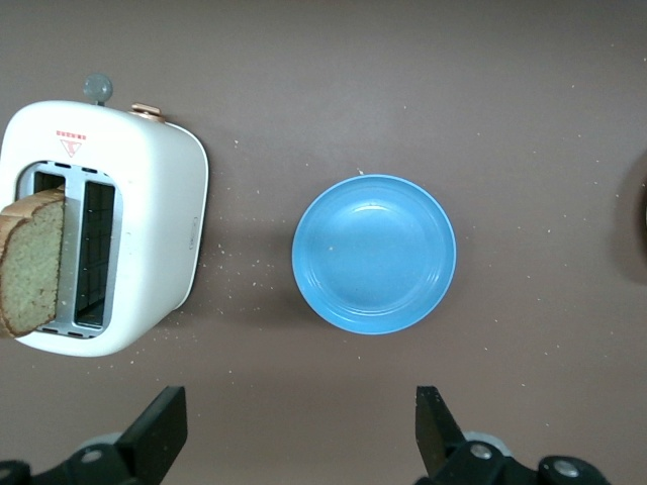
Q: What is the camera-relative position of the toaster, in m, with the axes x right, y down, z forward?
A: (-0.159, -0.064, 0.318)
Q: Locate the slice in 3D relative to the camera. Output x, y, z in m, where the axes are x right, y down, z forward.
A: (-0.220, -0.019, 0.290)
